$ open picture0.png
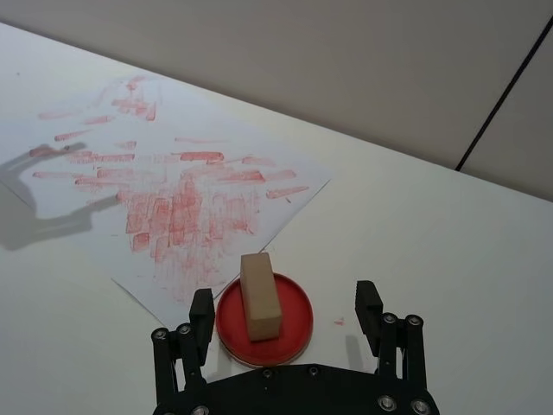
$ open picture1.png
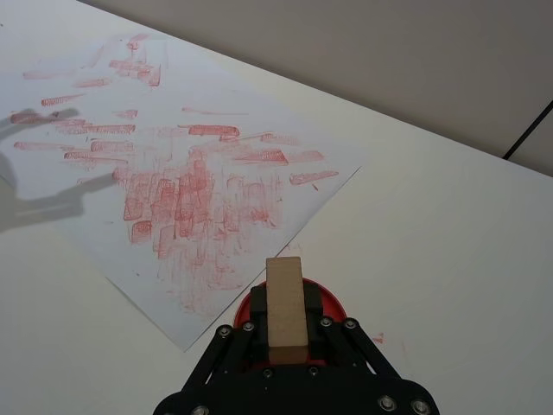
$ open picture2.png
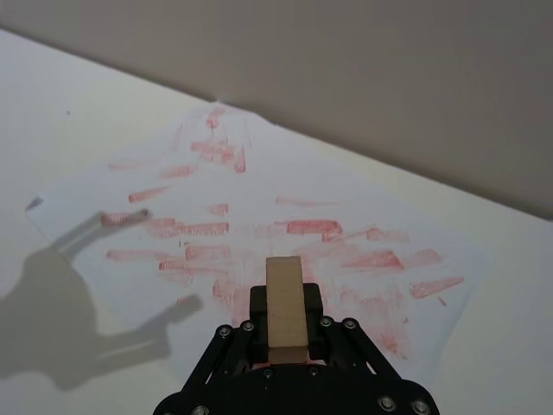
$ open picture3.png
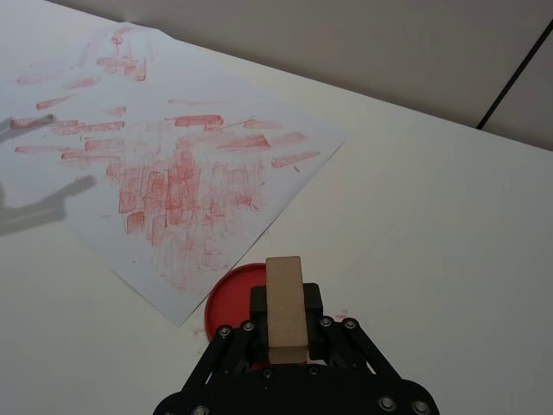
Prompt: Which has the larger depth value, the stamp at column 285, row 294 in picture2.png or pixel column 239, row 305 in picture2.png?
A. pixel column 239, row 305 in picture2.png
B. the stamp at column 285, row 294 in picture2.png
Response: A. pixel column 239, row 305 in picture2.png

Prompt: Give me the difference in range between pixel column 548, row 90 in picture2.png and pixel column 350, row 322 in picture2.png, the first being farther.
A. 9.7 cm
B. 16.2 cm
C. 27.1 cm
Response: A. 9.7 cm

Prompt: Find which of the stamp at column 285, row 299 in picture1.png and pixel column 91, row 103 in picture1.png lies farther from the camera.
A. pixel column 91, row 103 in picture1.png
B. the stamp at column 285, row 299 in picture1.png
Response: A. pixel column 91, row 103 in picture1.png

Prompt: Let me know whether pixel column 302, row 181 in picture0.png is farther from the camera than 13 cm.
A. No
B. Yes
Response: B. Yes

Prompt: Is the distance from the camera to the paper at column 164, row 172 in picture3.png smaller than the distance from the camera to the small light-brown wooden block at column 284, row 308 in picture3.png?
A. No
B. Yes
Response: A. No

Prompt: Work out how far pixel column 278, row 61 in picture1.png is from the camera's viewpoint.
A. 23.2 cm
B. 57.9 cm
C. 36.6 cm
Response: C. 36.6 cm

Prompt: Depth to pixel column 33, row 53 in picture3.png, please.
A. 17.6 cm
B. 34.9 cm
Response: B. 34.9 cm

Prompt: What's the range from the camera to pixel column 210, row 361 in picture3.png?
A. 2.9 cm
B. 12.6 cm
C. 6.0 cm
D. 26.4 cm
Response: B. 12.6 cm

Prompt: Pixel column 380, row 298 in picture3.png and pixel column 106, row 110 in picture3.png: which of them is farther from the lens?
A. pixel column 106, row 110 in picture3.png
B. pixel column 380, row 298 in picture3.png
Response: A. pixel column 106, row 110 in picture3.png

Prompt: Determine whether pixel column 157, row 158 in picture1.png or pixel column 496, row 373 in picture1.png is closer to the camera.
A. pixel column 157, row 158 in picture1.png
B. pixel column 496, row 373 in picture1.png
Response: B. pixel column 496, row 373 in picture1.png

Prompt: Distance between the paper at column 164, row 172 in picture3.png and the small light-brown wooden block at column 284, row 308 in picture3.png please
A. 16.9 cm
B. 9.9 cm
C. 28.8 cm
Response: A. 16.9 cm

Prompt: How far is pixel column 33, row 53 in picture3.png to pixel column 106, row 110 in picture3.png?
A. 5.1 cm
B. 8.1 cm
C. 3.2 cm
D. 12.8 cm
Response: D. 12.8 cm

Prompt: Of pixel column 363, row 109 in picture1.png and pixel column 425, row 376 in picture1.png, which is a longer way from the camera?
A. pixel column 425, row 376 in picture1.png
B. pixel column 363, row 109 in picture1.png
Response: B. pixel column 363, row 109 in picture1.png

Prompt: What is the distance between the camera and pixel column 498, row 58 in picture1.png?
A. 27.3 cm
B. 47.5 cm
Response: A. 27.3 cm

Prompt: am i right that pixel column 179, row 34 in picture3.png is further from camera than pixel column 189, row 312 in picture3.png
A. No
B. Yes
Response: B. Yes

